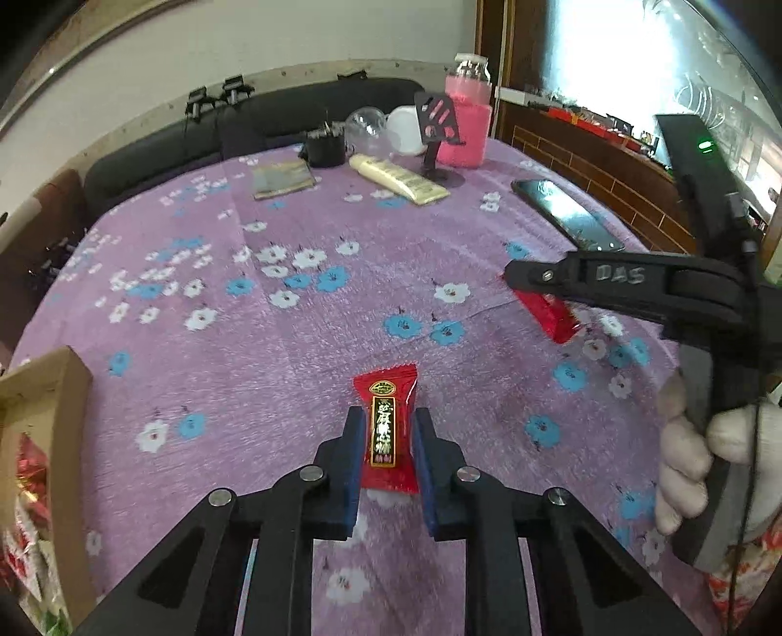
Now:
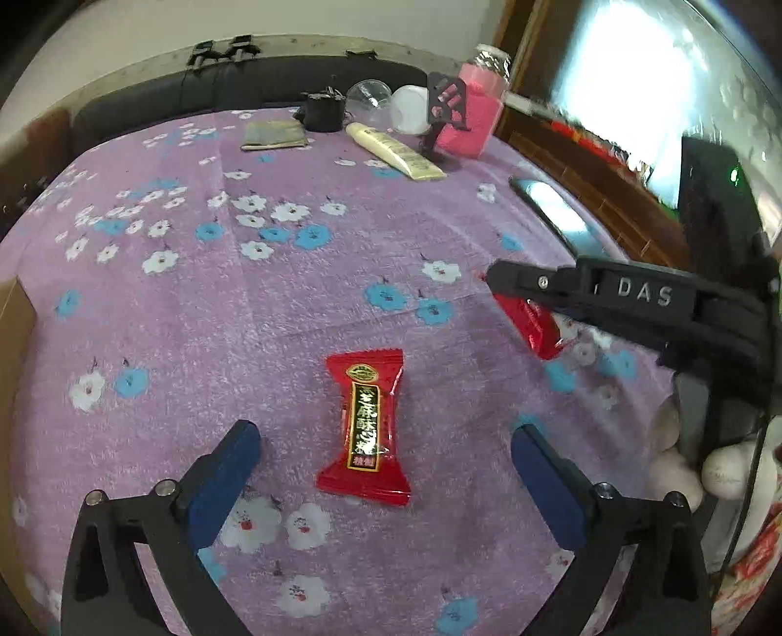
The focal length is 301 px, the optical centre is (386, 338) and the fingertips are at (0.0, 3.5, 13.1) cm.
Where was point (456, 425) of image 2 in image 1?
[472, 433]
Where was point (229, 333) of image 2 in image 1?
[271, 376]
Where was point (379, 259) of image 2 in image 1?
[394, 291]
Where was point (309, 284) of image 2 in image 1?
[334, 324]
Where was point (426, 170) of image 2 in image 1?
[430, 192]
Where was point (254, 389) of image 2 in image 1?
[298, 420]
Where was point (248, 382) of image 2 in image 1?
[292, 416]
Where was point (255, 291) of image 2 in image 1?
[288, 336]
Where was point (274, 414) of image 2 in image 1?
[317, 439]
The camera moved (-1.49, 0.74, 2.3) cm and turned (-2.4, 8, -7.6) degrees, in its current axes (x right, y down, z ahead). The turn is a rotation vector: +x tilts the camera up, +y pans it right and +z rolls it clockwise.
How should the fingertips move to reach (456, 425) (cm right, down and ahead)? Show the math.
In image 1: (472, 433)
Lens distortion: small
Without the rotation = (472, 433) rotated by (2.4, -8, 7.6) degrees = (416, 424)
Shift in x = 416 - 456 = -40 px
Pixels from centre = 416 - 386 = 30 px
Depth = (focal length · move right - pixels from centre · move ahead) / shift = (301 · (-1.49) - 30 · 2.3) / (-40) = (-448.49 - 69) / (-40) = -517.49 / (-40) = 12.9 cm
Right of the camera ≈ 3.1 cm
Down from the camera ≈ 4.0 cm
From the fingertips = (right, down, depth) - fingertips = (3.1, 4.0, 12.9) - (0.0, 3.5, 13.1) = (3.1, 0.5, -0.2) cm
Is that point where the fingertips would close? maybe
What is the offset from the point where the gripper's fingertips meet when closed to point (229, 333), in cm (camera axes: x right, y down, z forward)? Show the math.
In image 1: (271, 376)
Lens distortion: too large to triangulate
Depth ≈ 13.5 cm
Right of the camera ≈ -7.8 cm
Down from the camera ≈ -0.2 cm
From the fingertips = (right, down, depth) - fingertips = (-7.8, -0.2, 13.5) - (0.0, 3.5, 13.1) = (-7.8, -3.7, 0.4) cm
Is that point where the fingertips would close? no
